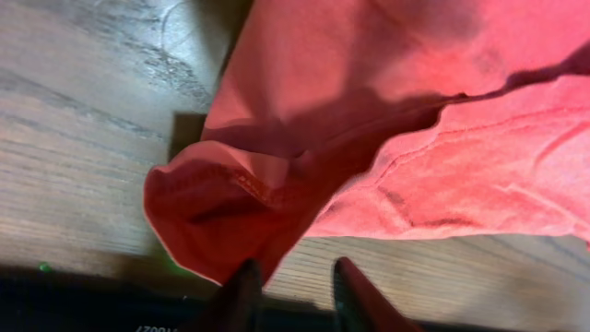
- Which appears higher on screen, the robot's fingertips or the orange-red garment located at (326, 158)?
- the orange-red garment located at (326, 158)
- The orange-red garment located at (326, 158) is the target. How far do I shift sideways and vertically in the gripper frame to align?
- 1.2 cm to the right; 2.5 cm up
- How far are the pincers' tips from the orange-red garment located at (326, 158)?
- 4.3 cm
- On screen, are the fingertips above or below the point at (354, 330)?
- above
